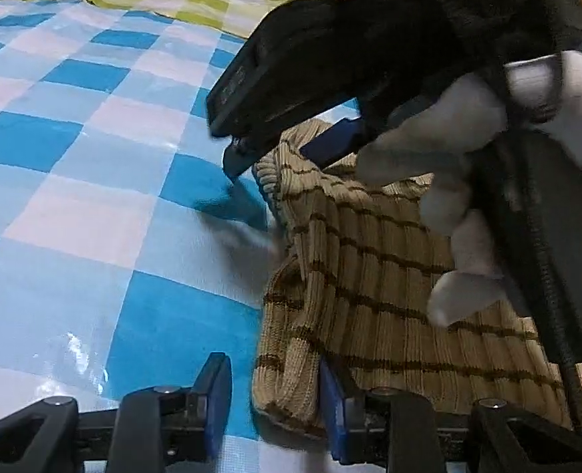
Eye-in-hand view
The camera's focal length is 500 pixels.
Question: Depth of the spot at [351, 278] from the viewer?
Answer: 191 mm

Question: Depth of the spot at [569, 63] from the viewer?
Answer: 110 mm

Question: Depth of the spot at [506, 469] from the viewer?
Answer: 67 mm

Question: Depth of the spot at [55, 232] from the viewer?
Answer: 185 mm

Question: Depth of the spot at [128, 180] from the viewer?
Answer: 232 mm

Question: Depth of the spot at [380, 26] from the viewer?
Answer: 140 mm

